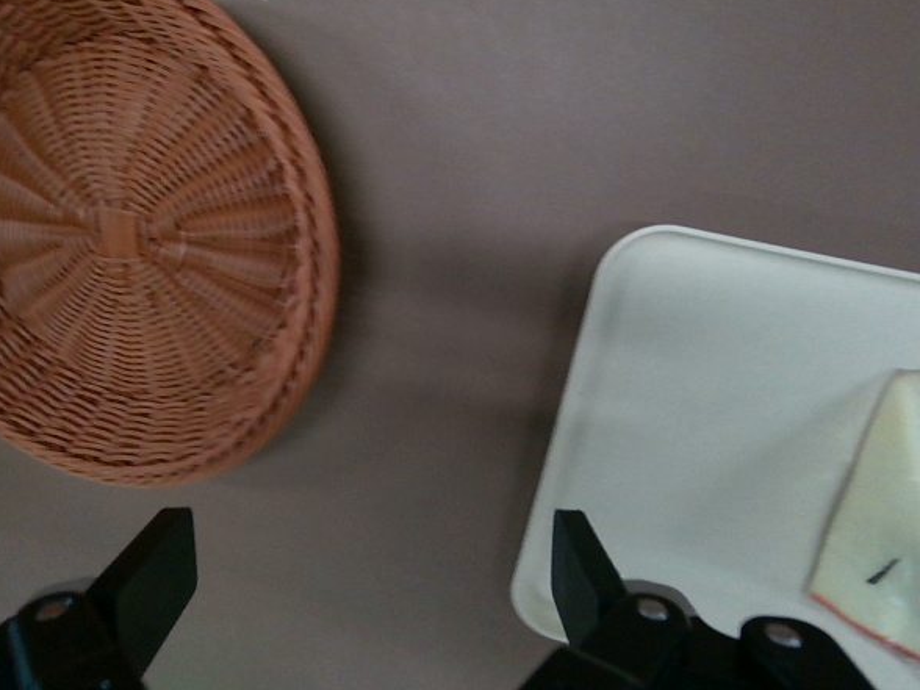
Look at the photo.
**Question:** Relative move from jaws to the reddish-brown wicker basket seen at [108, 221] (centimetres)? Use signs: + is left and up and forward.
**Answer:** +17.6, +7.9, +21.6

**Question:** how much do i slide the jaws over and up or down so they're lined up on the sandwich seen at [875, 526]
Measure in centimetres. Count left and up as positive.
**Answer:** -26.1, -8.7

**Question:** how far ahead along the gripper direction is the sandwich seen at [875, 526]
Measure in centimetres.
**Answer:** 15.5

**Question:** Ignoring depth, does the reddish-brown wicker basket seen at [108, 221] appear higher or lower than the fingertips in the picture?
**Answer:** higher

